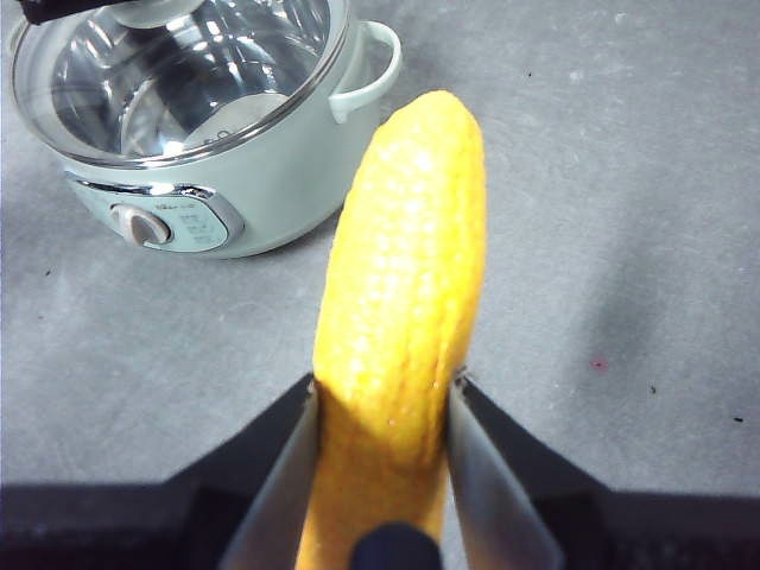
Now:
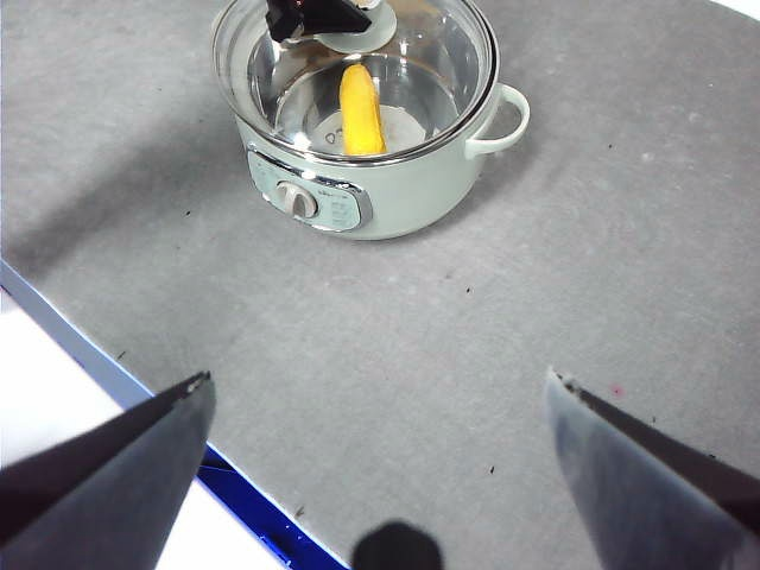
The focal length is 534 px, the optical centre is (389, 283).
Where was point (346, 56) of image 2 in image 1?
[186, 43]
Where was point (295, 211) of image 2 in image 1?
[141, 239]
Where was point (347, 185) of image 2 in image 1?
[191, 190]
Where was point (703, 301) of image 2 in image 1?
[681, 227]
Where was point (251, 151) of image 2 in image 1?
[69, 178]
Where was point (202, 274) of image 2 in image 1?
[71, 343]
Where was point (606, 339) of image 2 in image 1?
[572, 302]
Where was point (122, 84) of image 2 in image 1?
out of view
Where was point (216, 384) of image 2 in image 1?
[102, 475]
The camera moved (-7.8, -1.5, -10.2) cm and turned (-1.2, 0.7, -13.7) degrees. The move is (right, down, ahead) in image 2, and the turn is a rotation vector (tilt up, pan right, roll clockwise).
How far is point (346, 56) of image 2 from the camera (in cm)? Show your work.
Same point in image 1: (186, 43)
Lens distortion: small
With the camera's turn undone = (186, 43) rotated by (1.2, -0.7, 13.7) degrees = (241, -14)
Shift in x = 241 - 346 = -105 px
Pixels from centre = 241 - 389 = -148 px
Depth = (focal length · move right - pixels from centre · move ahead) / shift = (534 · (-7.8) - (-148) · (-10.2)) / (-105) = (-4165.2 - 1509.6) / (-105) = -5674.8 / (-105) = 54.0 cm
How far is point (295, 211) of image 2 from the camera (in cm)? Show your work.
Same point in image 1: (141, 239)
Lens distortion: small
With the camera's turn undone = (141, 239) rotated by (1.2, -0.7, 13.7) degrees = (151, 169)
Shift in x = 151 - 295 = -144 px
Pixels from centre = 151 - 389 = -238 px
Depth = (focal length · move right - pixels from centre · move ahead) / shift = (534 · (-7.8) - (-238) · (-10.2)) / (-144) = (-4165.2 - 2427.6) / (-144) = -6592.8 / (-144) = 45.8 cm
